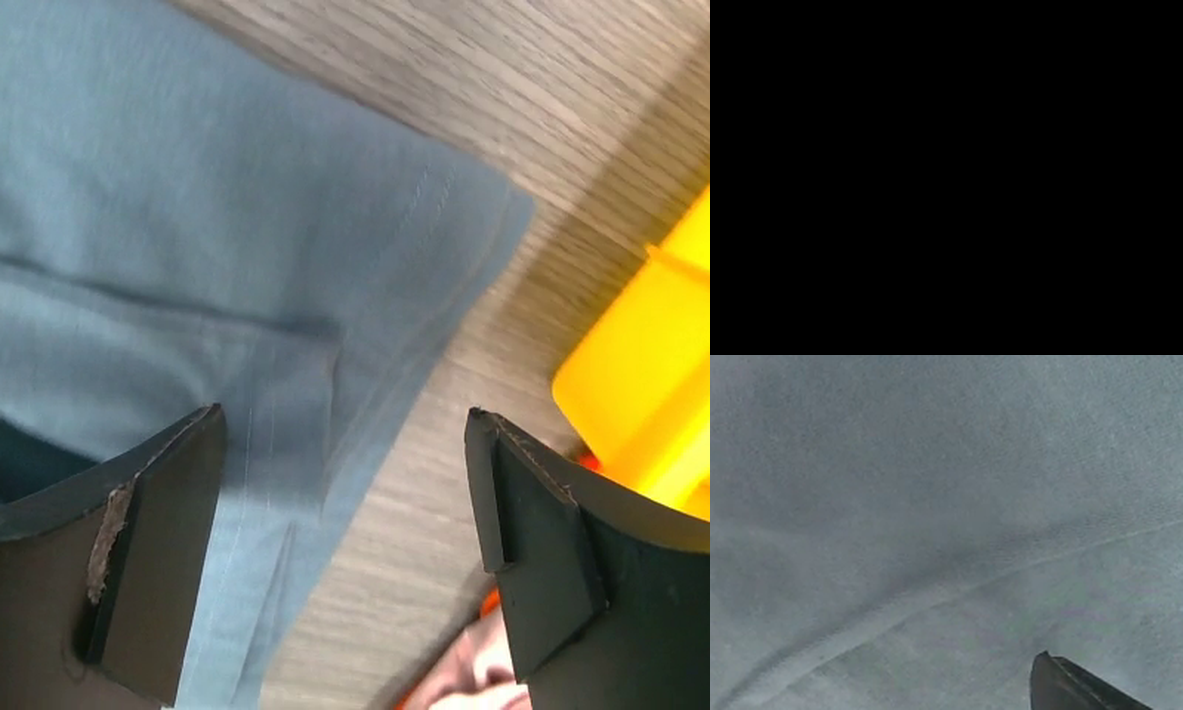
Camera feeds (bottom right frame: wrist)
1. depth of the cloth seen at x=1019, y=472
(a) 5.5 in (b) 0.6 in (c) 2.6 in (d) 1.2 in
(a)
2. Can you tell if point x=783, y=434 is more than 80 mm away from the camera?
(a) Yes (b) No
(a)
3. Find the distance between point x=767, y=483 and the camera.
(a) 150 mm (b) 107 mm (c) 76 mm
(a)
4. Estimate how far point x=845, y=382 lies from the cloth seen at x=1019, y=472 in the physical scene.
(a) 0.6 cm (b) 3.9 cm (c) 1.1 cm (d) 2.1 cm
(b)
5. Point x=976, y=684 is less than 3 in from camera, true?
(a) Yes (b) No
(b)
